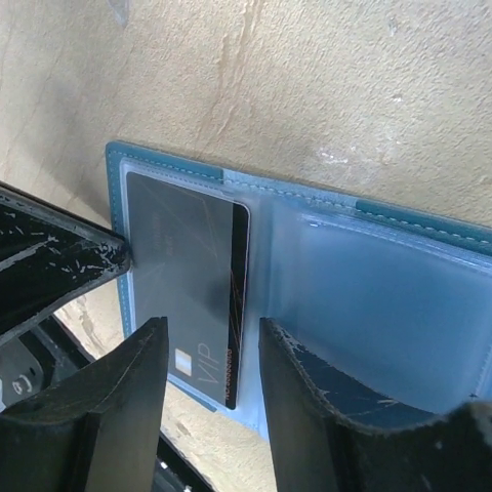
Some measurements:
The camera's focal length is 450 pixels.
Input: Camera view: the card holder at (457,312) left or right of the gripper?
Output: Right
